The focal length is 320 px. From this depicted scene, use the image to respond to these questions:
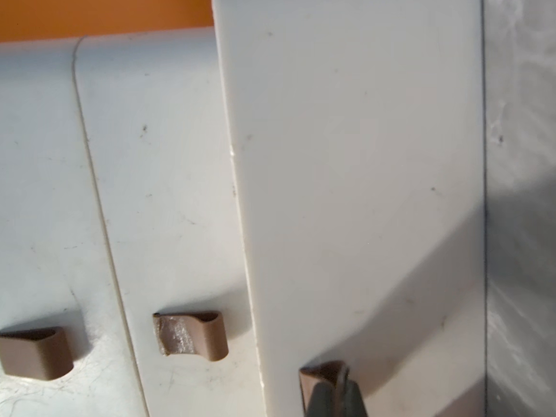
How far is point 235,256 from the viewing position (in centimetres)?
15.3

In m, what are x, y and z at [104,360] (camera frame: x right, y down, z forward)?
(-0.082, 0.069, 0.173)

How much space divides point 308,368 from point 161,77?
0.392 feet

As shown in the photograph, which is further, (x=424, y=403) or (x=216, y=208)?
(x=216, y=208)

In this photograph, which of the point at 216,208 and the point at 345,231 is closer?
the point at 345,231

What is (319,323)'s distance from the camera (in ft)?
0.322

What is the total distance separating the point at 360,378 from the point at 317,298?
3.0 centimetres

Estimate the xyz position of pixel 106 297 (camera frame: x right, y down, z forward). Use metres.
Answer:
(-0.077, 0.039, 0.166)

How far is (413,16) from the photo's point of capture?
0.259ft

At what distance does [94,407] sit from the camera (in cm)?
17.9

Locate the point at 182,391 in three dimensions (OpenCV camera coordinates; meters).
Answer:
(-0.046, 0.086, 0.172)

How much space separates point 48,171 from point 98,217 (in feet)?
0.086

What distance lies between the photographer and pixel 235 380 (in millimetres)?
168

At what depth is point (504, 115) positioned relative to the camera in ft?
0.242

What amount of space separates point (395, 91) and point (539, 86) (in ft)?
0.107

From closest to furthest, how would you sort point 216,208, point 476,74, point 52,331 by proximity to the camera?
1. point 476,74
2. point 216,208
3. point 52,331

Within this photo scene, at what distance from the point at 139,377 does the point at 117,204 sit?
0.266 feet

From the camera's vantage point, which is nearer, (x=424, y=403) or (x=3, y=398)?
(x=424, y=403)

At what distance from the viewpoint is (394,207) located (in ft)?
0.291

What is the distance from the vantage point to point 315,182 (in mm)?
89

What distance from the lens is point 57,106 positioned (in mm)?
153

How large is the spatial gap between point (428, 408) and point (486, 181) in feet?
0.236

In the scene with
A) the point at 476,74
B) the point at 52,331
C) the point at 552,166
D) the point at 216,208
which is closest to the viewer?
the point at 552,166
